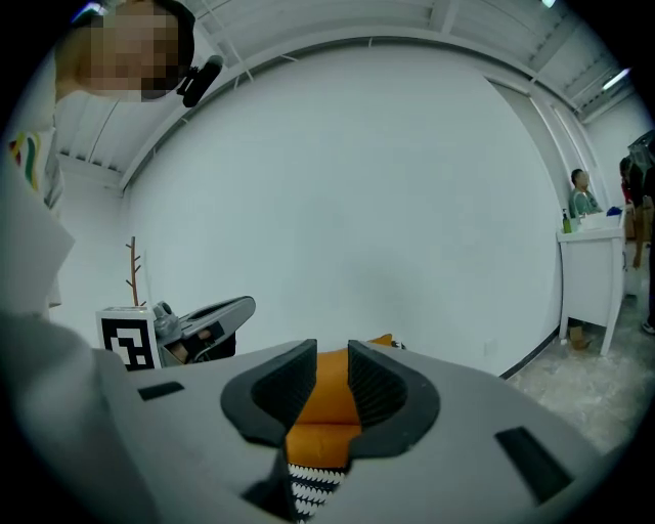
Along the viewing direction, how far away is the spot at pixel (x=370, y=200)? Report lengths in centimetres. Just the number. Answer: 61.8
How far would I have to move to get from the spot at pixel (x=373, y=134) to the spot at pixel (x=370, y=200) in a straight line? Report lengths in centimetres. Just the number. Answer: 35.5
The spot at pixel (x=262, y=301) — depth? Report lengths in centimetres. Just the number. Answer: 68.3
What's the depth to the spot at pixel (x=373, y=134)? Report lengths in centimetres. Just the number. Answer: 60.9
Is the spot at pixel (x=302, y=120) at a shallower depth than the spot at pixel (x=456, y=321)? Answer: no
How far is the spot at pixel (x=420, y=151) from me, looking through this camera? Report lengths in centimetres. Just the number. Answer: 57.6
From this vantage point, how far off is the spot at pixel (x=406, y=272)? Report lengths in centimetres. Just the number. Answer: 60.0
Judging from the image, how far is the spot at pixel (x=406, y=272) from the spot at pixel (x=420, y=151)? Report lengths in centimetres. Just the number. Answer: 57.4
